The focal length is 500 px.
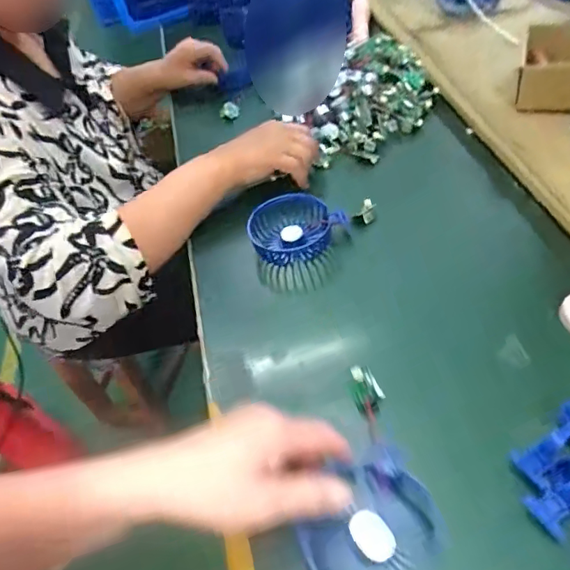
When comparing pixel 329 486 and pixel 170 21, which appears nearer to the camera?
pixel 329 486

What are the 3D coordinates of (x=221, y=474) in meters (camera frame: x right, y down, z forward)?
(-0.039, 0.119, 0.315)

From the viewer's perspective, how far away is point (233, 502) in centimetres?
31.5

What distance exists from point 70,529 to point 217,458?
9.7cm

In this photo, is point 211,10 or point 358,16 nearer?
point 358,16

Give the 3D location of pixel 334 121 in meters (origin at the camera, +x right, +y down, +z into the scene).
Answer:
(0.065, -0.215, 0.663)

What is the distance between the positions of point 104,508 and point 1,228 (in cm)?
34.3

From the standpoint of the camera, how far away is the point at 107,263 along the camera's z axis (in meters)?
0.531

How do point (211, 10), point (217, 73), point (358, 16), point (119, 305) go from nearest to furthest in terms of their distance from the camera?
point (119, 305) < point (217, 73) < point (358, 16) < point (211, 10)

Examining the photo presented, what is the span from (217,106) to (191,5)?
10.52 inches

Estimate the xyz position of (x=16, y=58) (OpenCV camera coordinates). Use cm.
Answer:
(-32.1, -27.0, 60.2)

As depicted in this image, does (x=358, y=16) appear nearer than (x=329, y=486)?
No

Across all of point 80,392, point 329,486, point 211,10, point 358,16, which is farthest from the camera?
point 80,392

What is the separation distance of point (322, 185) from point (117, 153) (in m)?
0.342

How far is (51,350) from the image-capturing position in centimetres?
83.8

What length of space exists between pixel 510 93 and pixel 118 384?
3.317 ft

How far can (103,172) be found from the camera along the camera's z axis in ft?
2.311

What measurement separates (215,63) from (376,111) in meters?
0.280

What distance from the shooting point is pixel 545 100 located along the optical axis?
0.579 metres

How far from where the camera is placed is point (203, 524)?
31.2 centimetres

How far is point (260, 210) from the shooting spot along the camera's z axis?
55.8 cm

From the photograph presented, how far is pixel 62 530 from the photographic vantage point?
305mm

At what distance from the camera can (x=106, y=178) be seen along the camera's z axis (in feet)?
2.324
